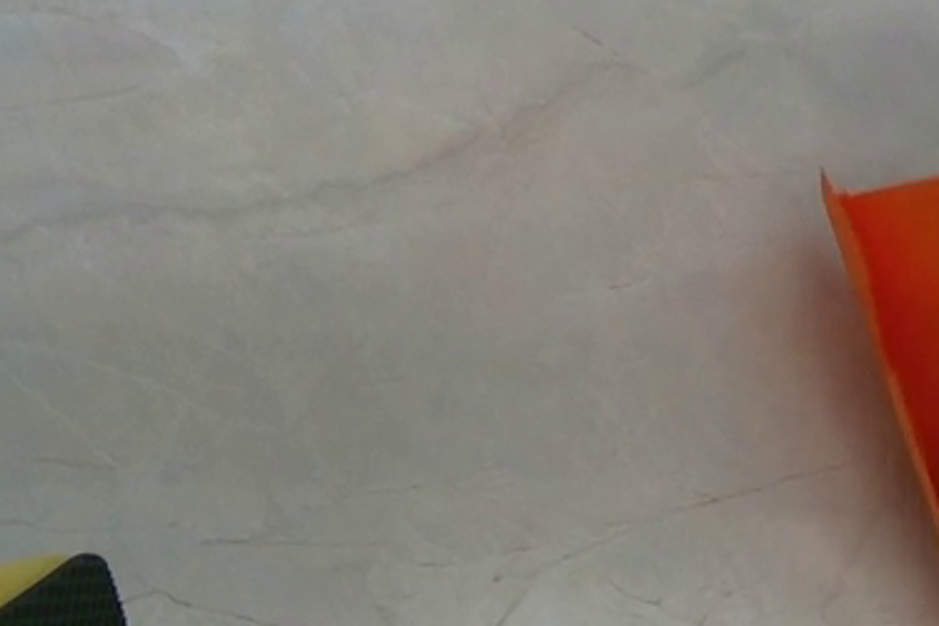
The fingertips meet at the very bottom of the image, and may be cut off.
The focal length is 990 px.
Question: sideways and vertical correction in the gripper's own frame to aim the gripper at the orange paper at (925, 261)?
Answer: Right by 4.6 in and down by 3.4 in

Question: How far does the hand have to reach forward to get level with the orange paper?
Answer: 9.3 in

